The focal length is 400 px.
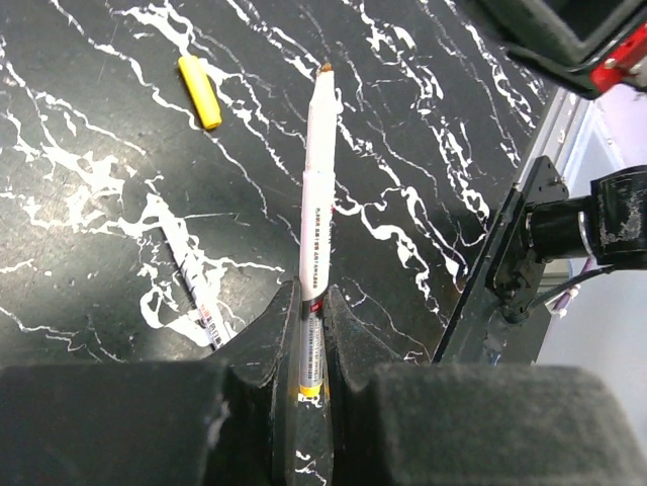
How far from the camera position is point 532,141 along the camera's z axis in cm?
46.5

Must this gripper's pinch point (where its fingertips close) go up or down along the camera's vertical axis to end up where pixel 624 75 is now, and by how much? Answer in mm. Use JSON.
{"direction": "up", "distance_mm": 60}

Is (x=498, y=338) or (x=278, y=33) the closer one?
(x=278, y=33)

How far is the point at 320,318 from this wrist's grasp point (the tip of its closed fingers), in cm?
1.0

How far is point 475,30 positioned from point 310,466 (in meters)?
0.449

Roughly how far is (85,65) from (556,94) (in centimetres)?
54.4

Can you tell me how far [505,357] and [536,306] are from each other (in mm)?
74

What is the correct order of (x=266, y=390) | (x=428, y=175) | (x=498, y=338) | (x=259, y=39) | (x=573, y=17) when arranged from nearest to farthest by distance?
(x=266, y=390)
(x=573, y=17)
(x=259, y=39)
(x=428, y=175)
(x=498, y=338)

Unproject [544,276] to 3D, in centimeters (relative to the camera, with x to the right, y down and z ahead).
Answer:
(25.7, 3.5, 44.4)

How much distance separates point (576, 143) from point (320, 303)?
54.5cm

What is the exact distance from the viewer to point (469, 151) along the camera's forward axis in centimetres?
39.4

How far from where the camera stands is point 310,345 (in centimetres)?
14.7

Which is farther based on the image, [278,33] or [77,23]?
[278,33]

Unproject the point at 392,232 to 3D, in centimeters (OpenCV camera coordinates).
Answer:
(6.2, -1.1, 32.4)

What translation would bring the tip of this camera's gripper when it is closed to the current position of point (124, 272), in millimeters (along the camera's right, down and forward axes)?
(-101, -4, 62)

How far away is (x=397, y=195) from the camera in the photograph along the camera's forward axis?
0.331m

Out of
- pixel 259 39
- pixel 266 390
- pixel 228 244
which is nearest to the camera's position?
pixel 266 390

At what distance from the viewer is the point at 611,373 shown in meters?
0.522

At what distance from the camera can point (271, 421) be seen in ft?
0.234

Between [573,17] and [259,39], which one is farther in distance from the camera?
[259,39]

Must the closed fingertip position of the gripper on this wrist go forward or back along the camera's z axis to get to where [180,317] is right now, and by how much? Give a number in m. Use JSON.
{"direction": "forward", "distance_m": 0.076}

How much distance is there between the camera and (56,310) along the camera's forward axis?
0.193 meters

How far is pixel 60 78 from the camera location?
0.670ft

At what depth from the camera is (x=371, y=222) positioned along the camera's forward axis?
312 millimetres

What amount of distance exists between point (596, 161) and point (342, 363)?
2.105 ft

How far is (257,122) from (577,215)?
0.318 meters

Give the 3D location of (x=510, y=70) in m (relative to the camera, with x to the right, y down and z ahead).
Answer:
(0.225, -0.203, 0.457)
